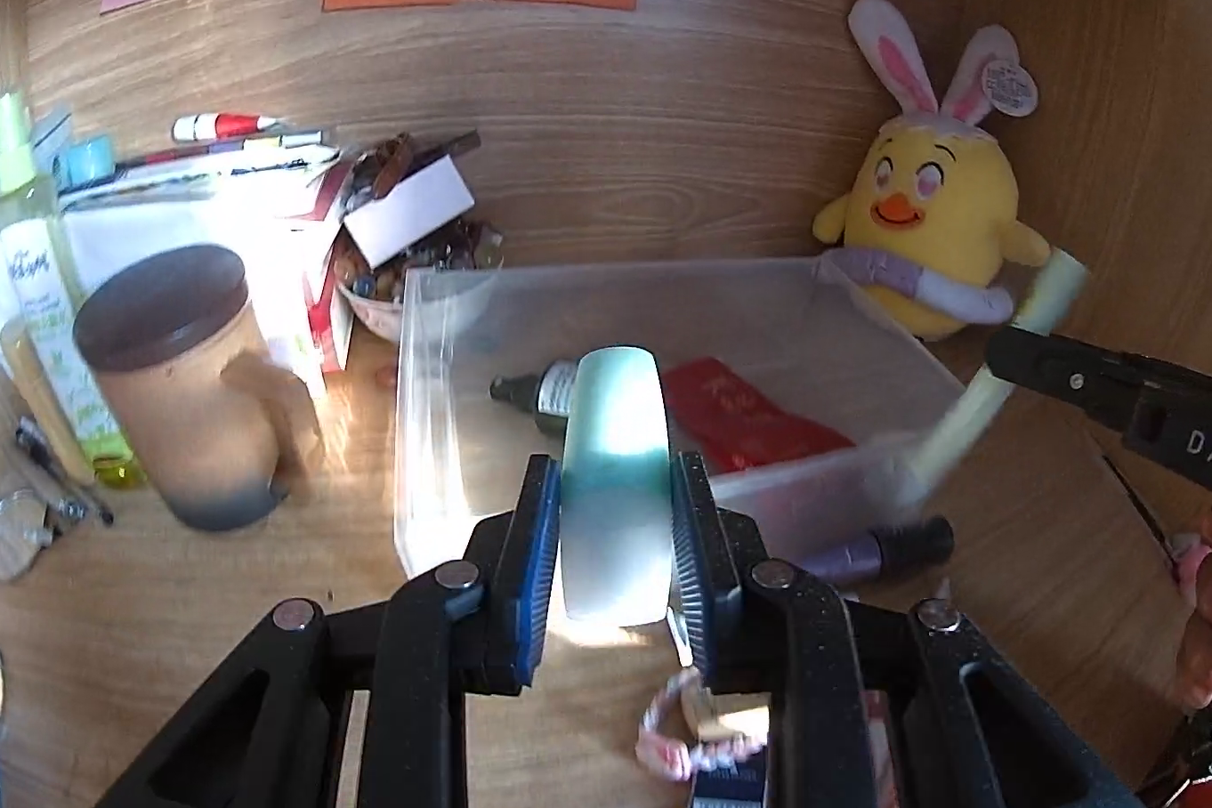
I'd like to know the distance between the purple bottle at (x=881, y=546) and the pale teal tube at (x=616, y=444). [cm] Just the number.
16.9
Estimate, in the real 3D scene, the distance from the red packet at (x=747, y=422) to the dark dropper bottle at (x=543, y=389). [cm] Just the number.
11.4
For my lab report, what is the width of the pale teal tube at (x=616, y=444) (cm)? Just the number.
2.3
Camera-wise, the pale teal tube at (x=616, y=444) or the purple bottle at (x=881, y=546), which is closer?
pale teal tube
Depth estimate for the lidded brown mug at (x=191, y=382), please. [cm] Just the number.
15.9
